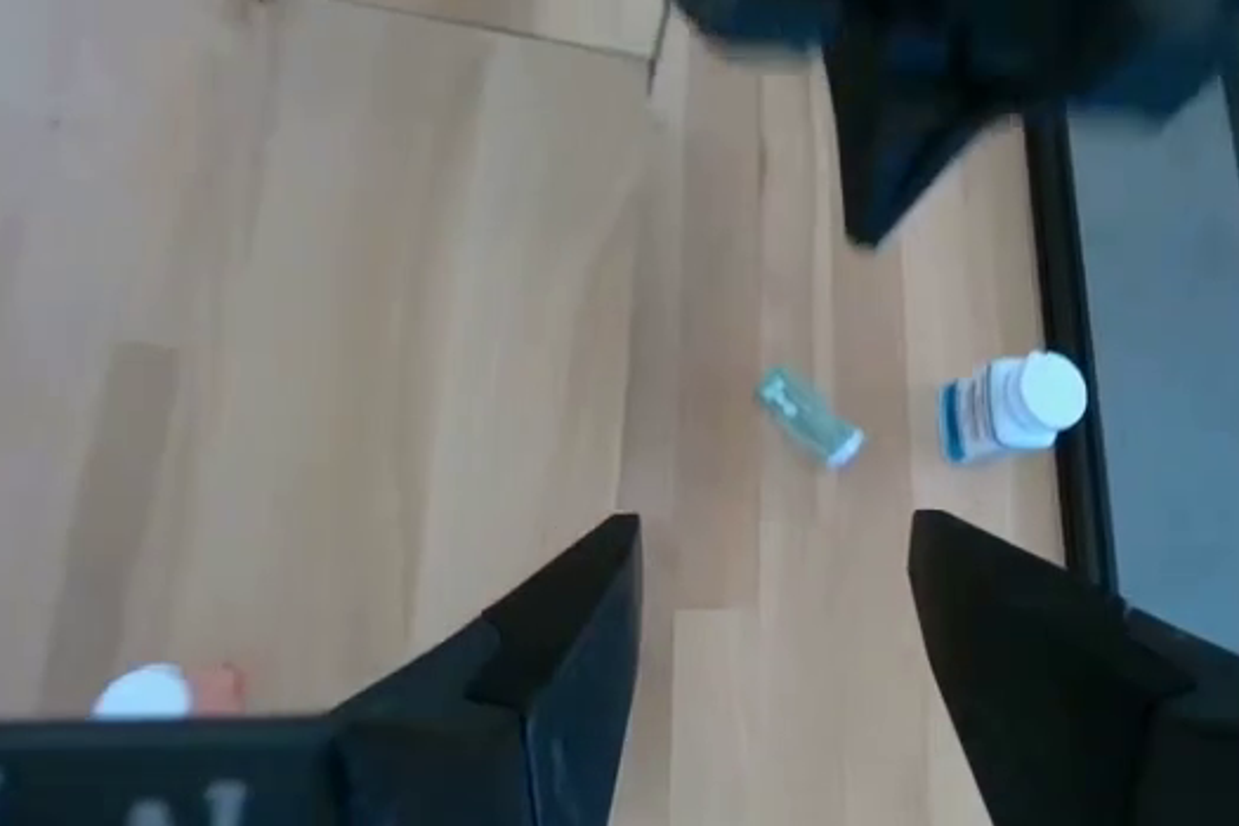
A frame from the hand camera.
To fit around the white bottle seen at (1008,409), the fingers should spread 0.049 m.
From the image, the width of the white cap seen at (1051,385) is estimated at 0.039 m.
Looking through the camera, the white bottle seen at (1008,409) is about 0.400 m away.
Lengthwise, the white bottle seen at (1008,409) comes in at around 0.081 m.
